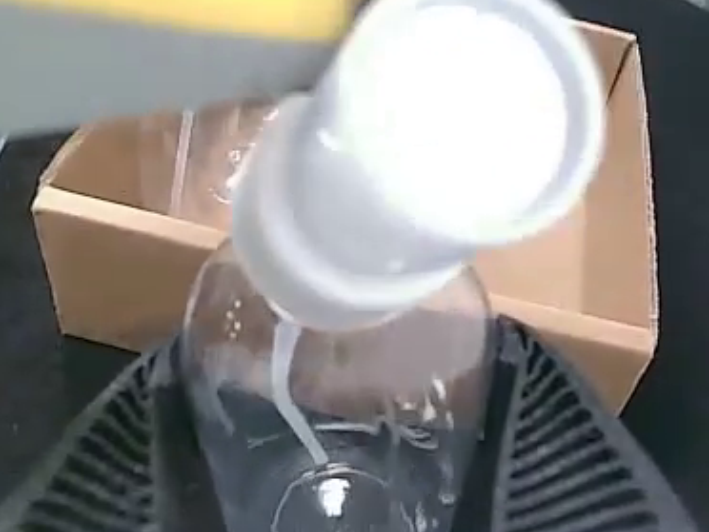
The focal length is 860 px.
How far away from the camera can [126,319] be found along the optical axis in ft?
0.781

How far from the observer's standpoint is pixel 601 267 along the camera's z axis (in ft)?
0.855

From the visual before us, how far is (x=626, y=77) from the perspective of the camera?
29.6 centimetres

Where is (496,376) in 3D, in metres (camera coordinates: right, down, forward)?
(0.019, 0.015, 0.117)

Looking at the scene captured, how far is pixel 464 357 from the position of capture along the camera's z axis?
112mm

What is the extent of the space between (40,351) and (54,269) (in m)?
0.027

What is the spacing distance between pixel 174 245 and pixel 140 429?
0.108 metres

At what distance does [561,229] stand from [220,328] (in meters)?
0.203

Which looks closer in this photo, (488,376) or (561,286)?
(488,376)

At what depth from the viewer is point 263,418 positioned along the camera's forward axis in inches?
4.43

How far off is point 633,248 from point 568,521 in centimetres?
15.2

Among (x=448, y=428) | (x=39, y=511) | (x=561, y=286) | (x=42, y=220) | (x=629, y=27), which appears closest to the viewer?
(x=39, y=511)

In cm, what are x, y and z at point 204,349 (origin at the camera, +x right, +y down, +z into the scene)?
(-2.0, 1.1, 11.5)

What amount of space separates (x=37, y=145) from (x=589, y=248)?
18.9 cm

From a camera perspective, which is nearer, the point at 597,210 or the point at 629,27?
the point at 597,210

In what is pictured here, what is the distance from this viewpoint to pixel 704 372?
0.860 ft

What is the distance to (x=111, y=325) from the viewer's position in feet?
0.791

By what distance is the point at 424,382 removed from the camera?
4.34 inches

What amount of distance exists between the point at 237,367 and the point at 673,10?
0.374 metres

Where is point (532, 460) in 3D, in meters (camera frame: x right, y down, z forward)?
(0.021, 0.022, 0.101)

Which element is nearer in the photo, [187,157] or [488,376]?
[488,376]

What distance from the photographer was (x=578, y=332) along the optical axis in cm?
20.5

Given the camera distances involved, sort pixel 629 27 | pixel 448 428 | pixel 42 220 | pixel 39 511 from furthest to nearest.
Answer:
pixel 629 27, pixel 42 220, pixel 448 428, pixel 39 511
